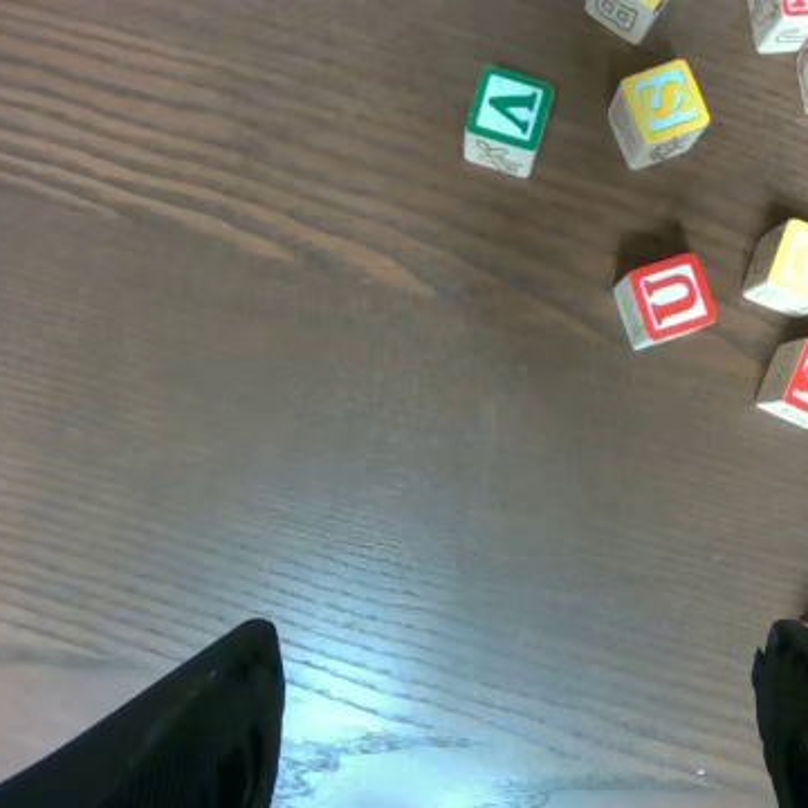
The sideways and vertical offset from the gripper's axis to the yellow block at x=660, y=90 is 6.0 cm to the right and 5.7 cm up.
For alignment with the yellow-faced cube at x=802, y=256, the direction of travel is right.
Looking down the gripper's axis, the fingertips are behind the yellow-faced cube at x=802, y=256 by 22.6 cm.
